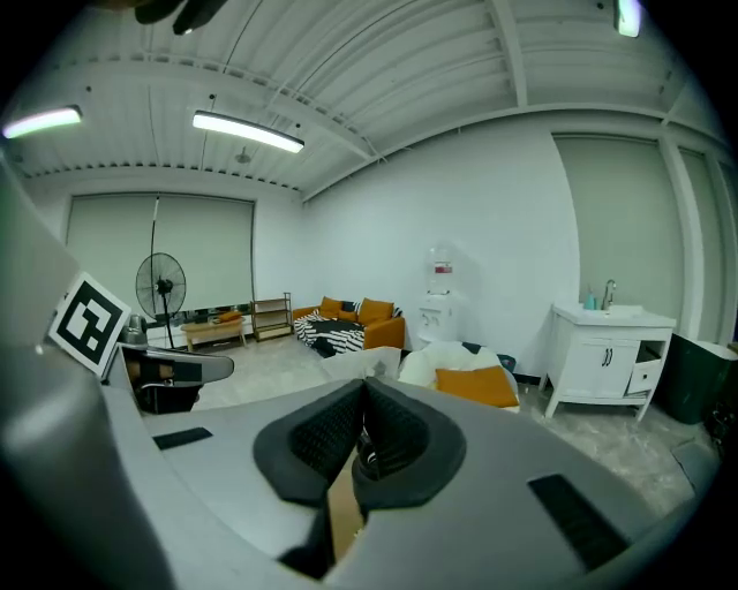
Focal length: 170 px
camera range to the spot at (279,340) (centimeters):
263
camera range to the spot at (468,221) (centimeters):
149
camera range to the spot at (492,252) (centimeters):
138
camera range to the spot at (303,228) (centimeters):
329
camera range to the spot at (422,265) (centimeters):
185
